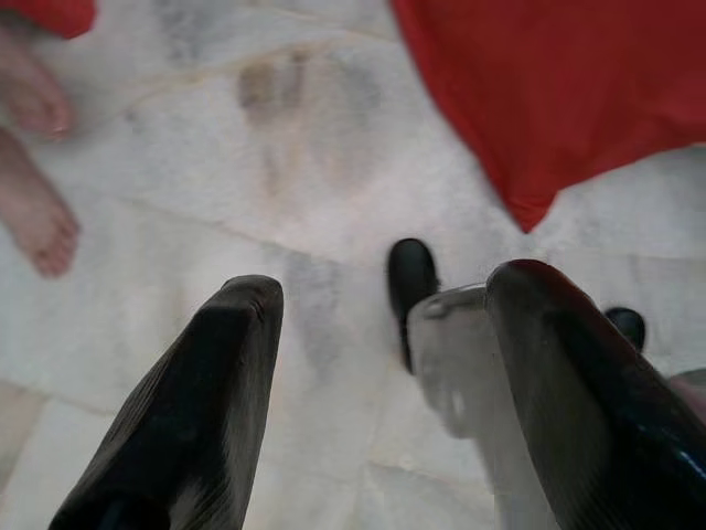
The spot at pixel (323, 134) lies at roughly 62 cm from the camera.
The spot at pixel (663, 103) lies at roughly 38 cm from the camera.
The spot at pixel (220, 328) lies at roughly 7 cm from the camera.
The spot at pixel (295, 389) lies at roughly 64 cm from the camera.
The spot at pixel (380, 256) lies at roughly 63 cm from the camera.
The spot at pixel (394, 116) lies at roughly 62 cm from the camera.
